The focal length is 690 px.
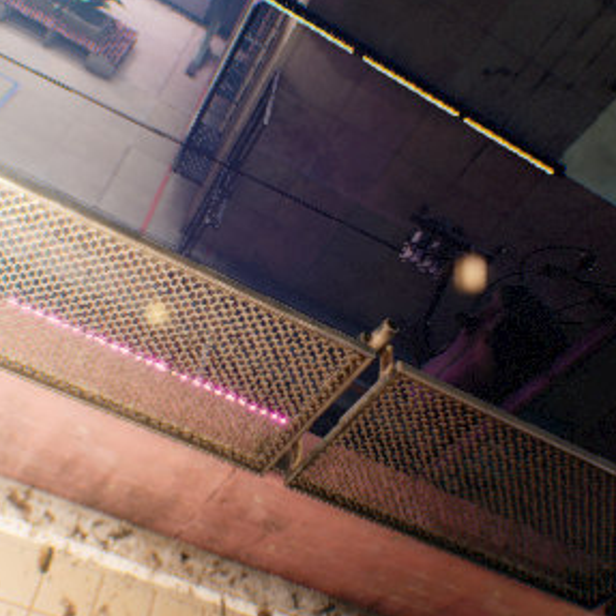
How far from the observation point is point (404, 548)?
4.52 metres

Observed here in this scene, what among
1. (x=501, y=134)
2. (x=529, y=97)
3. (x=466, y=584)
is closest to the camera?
(x=466, y=584)

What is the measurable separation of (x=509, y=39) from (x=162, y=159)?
30.8 feet

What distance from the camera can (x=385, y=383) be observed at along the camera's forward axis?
11.3 ft

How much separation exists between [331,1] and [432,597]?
37.0ft

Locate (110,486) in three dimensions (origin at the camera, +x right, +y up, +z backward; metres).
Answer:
(-1.24, -1.11, -4.30)

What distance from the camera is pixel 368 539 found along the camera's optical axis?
4.48m

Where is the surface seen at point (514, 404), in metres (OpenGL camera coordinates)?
(1.97, -0.92, -6.64)

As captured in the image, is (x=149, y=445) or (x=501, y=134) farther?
(x=501, y=134)

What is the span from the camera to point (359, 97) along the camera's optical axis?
1416 centimetres

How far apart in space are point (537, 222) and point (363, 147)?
443 cm

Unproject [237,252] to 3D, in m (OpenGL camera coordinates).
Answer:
(-1.76, 1.40, -16.96)

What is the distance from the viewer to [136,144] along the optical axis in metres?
18.1

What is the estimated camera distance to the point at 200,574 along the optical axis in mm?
4607

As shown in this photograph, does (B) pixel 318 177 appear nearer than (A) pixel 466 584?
No

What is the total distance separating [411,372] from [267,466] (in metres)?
1.11

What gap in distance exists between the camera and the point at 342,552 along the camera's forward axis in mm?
4612

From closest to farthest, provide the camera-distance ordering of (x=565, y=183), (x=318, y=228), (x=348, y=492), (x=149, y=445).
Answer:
(x=149, y=445) < (x=348, y=492) < (x=565, y=183) < (x=318, y=228)

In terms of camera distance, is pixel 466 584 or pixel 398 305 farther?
pixel 398 305

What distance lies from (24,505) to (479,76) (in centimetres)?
1227

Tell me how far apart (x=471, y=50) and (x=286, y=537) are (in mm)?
11494

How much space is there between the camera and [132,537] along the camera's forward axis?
4.51 m

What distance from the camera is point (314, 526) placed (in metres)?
4.43
